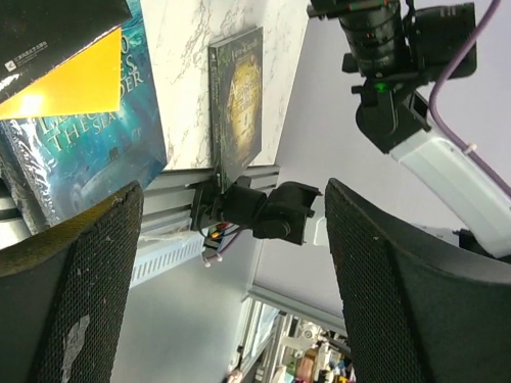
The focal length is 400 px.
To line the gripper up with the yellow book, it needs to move 9.5 centimeters to the left.
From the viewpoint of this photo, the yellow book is 25.7 centimeters away.
